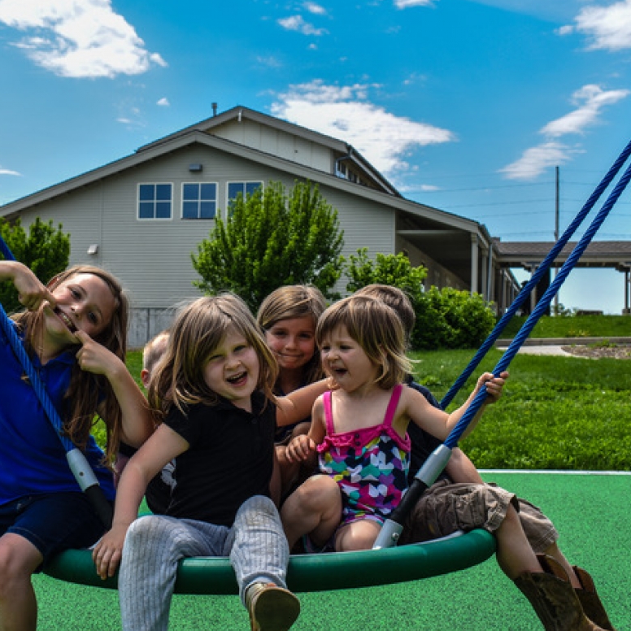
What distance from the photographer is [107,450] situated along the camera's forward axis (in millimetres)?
2220

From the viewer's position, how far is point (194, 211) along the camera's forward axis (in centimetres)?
2068

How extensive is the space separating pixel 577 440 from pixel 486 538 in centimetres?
489

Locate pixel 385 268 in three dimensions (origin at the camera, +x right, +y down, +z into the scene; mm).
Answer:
(1490, -1002, 16714)

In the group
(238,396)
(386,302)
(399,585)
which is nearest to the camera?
(238,396)

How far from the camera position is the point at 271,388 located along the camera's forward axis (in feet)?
7.60

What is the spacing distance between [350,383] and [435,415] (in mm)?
264

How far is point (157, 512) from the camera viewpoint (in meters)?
2.42

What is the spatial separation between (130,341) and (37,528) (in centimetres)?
1894

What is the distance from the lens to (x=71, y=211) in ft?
70.4

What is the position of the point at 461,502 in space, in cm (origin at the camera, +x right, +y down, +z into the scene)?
(39, 50, 207)

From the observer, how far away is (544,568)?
7.00ft

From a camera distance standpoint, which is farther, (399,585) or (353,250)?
(353,250)

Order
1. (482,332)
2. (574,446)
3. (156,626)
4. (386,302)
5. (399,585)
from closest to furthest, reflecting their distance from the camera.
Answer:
(156,626), (386,302), (399,585), (574,446), (482,332)

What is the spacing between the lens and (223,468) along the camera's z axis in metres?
2.10

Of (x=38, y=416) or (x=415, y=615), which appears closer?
(x=38, y=416)

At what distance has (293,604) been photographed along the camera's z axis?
1.66 metres

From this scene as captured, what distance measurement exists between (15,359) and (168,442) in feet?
2.13

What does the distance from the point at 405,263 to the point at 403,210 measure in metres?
3.16

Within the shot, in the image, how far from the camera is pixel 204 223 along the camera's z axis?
2048 cm

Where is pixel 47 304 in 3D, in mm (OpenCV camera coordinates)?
(-763, -31, 2215)

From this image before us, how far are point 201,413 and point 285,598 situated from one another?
589mm

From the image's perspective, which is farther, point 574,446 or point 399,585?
point 574,446
